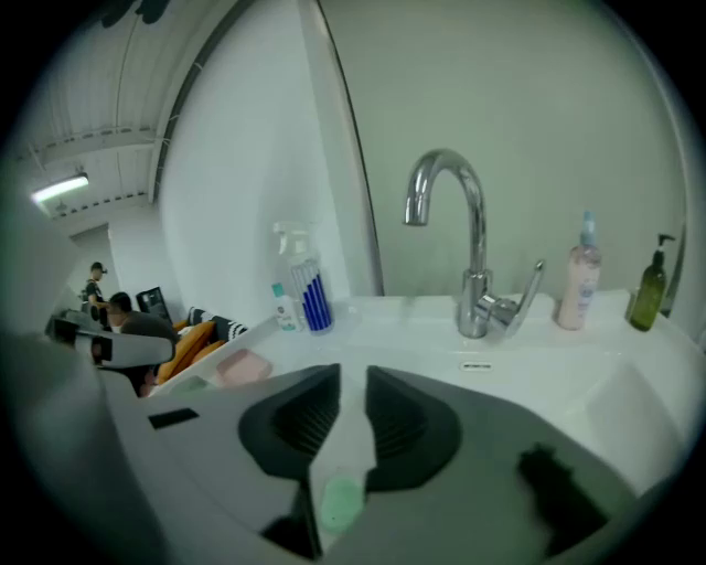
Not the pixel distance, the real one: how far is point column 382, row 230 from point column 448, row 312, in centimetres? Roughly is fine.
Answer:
I get 30 centimetres.
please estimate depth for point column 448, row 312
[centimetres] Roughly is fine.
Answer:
I'd say 29 centimetres.
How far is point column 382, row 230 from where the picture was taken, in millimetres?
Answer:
478 millimetres or so.
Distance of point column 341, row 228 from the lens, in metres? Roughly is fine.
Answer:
Somewhere near 0.38 metres.
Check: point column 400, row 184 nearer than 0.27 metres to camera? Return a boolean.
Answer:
False
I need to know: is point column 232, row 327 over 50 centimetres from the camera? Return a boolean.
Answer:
True
